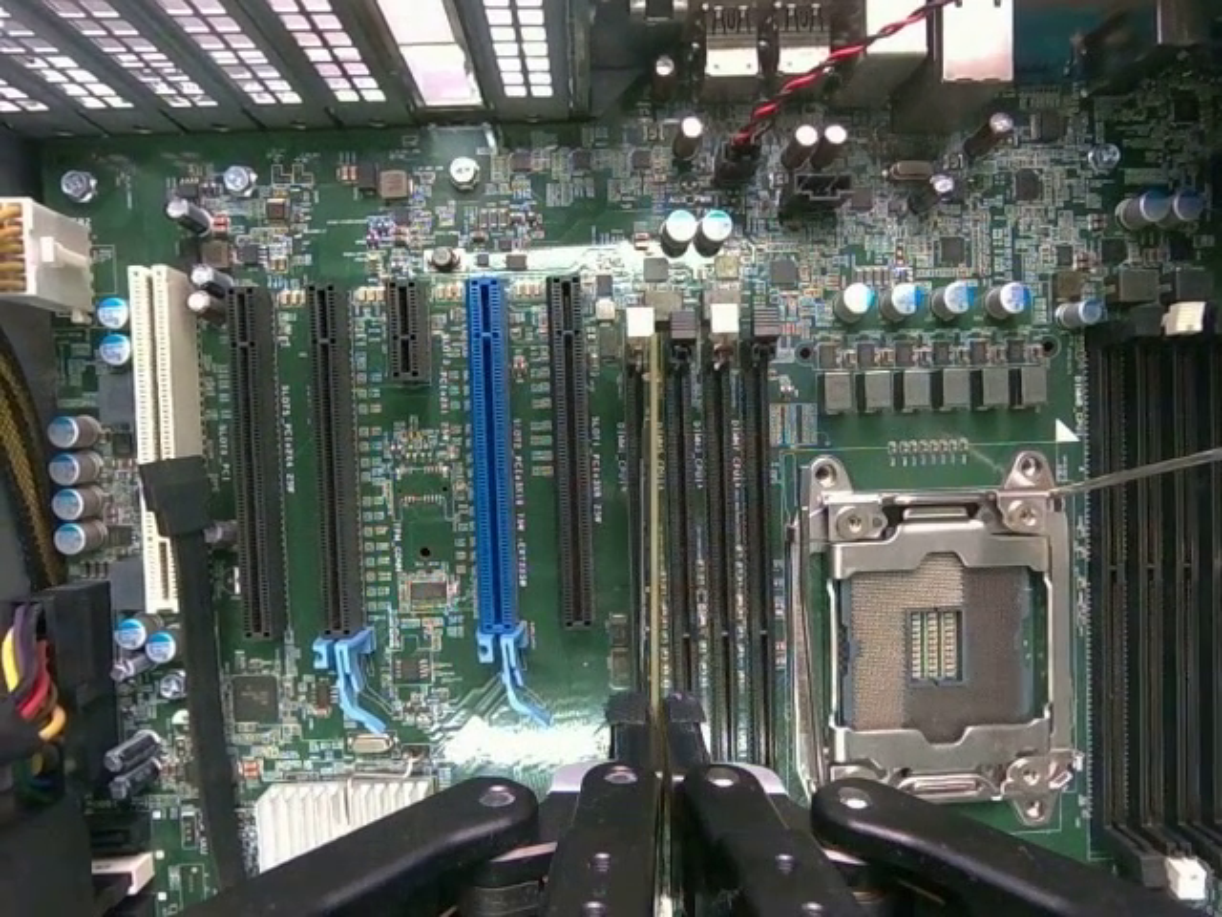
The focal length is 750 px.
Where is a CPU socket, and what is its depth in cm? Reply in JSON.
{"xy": [934, 640], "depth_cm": 20.1}
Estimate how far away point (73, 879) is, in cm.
17.2
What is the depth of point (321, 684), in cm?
20.0
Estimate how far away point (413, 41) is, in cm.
15.9
